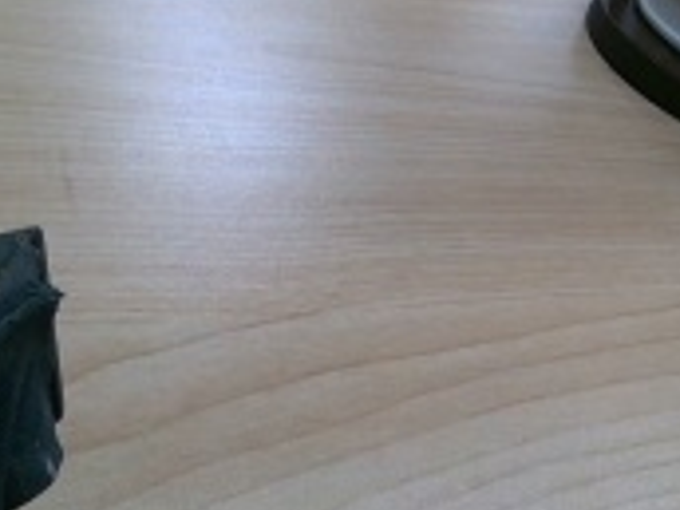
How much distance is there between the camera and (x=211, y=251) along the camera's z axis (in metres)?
0.171

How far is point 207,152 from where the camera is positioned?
0.635ft

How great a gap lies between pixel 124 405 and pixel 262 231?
0.172ft

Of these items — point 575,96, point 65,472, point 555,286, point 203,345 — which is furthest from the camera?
point 575,96

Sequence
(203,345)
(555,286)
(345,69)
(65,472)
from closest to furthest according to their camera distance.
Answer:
(65,472), (203,345), (555,286), (345,69)

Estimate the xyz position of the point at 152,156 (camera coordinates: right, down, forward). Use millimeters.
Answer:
(-41, -21, 187)

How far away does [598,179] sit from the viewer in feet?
0.749

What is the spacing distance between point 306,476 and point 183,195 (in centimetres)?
6.9

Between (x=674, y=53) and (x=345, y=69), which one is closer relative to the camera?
(x=345, y=69)

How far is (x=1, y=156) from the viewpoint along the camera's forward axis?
0.174 metres

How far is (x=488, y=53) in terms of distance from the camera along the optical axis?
0.264m

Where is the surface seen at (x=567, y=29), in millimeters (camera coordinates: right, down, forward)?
(78, -77, 293)

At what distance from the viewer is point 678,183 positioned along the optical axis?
0.781ft

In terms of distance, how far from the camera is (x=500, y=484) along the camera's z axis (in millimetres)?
148

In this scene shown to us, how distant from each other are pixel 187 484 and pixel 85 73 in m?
0.111

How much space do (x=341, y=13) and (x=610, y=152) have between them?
0.292 ft

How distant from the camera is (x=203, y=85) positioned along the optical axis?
212 millimetres

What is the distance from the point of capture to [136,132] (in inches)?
7.53

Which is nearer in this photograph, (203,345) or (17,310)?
(17,310)

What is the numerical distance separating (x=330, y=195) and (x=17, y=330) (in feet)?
0.386

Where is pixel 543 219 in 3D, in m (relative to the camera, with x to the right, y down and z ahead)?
(0.050, -0.009, 0.208)

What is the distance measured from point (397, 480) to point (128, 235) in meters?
0.070
